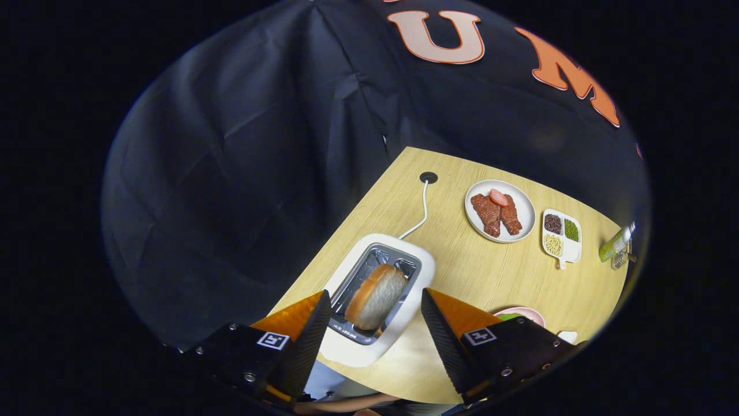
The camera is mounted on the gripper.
- Next: the spot at (268, 266) or the spot at (375, 261), which is closer to the camera?
- The spot at (375, 261)
- Of the spot at (380, 315) and the spot at (269, 165), is the latter farther from the camera?
- Yep
- The spot at (363, 254) from the spot at (420, 334), distance?
- 9.4 inches
